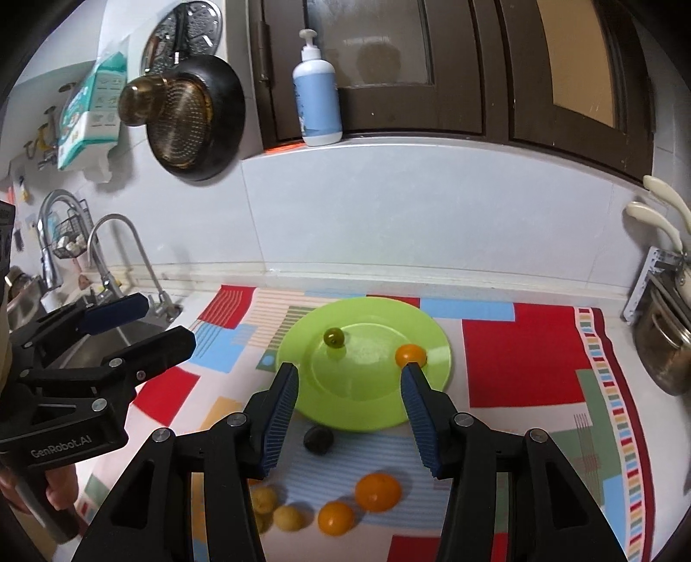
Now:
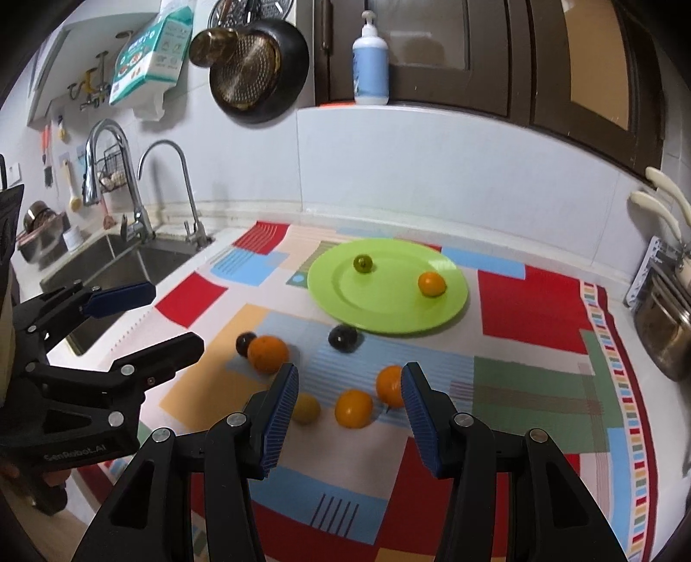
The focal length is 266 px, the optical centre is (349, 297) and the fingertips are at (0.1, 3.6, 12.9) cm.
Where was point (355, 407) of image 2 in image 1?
[336, 519]
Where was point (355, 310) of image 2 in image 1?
[330, 401]
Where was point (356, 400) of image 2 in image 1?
[336, 511]
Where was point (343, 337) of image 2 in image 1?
[319, 442]
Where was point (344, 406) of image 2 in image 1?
[326, 517]
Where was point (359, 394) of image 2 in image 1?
[340, 505]
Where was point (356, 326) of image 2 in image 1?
[332, 425]
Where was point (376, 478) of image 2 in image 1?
out of view
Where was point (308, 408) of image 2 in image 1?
[290, 520]
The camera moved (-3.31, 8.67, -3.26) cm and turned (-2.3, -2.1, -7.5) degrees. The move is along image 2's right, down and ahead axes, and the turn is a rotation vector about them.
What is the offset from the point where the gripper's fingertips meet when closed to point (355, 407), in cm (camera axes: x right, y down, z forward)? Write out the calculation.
Same point in image 1: (336, 519)
Lens distortion: too large to triangulate
Depth ≈ 20.0 cm
Right of the camera ≈ 0.5 cm
Down from the camera ≈ 8.8 cm
From the fingertips = (right, down, depth) - fingertips = (0.5, 8.8, 20.0) - (0.1, 3.6, 12.9) = (0.4, 5.2, 7.1) cm
Between the fingers? no
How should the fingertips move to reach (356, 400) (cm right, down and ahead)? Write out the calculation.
Same point in image 1: (336, 511)
Lens distortion: too large to triangulate
Depth ≈ 20.4 cm
Right of the camera ≈ 0.5 cm
Down from the camera ≈ 8.3 cm
From the fingertips = (right, down, depth) - fingertips = (0.5, 8.3, 20.4) - (0.1, 3.6, 12.9) = (0.4, 4.7, 7.5) cm
Between the fingers? no
